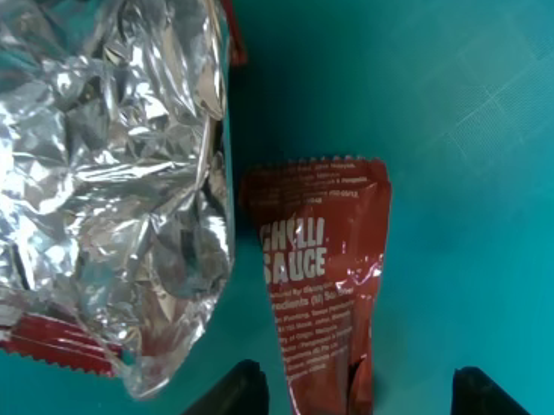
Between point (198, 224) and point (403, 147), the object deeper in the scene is point (403, 147).
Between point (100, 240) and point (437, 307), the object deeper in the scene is point (437, 307).
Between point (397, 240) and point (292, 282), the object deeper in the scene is point (397, 240).
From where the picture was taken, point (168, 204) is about 0.09 metres away.
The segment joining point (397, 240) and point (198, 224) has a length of 0.06 metres.
